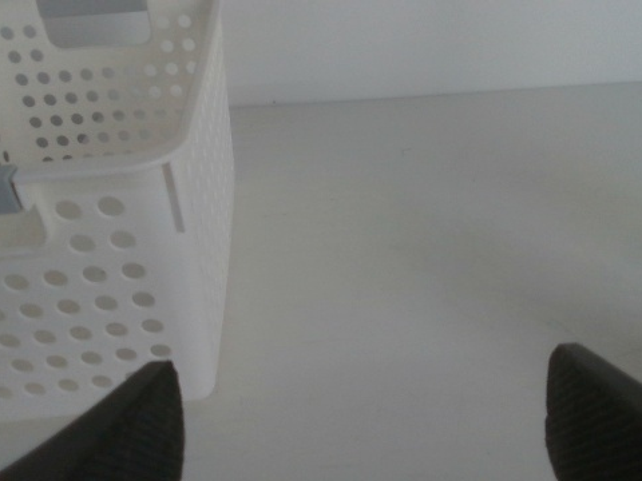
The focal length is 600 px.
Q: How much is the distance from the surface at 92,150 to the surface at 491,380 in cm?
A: Around 35.0 centimeters
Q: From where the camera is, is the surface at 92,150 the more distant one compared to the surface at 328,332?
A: Yes
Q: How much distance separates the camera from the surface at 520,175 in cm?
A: Around 48.0 centimeters
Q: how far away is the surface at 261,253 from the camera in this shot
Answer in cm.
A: Around 41.6 centimeters
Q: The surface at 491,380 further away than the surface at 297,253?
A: No
